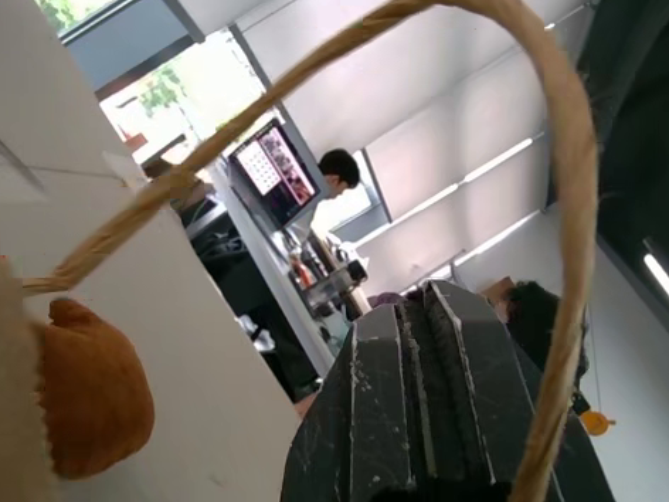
Question: Depth to the point at <352, 375>, please.
[a] 0.135 m
[b] 0.034 m
[c] 0.068 m
Answer: c

Question: depth of the point at <458, 299>
[a] 0.080 m
[b] 0.039 m
Answer: a

Question: What's the z-distance of the point at <407, 372> from the camera?
[a] 0.039 m
[b] 0.022 m
[c] 0.069 m
Answer: c

Question: Need depth of the point at <503, 423> from the camera.
[a] 0.059 m
[b] 0.031 m
Answer: a

Question: Say how much deeper the point at <94, 333> sits than the point at <591, 460>.
[a] 0.118 m
[b] 0.229 m
Answer: b

Question: what is distance of the point at <509, 430> to the camera
[a] 0.258 m
[b] 0.123 m
[c] 0.543 m
[d] 0.058 m
Answer: d

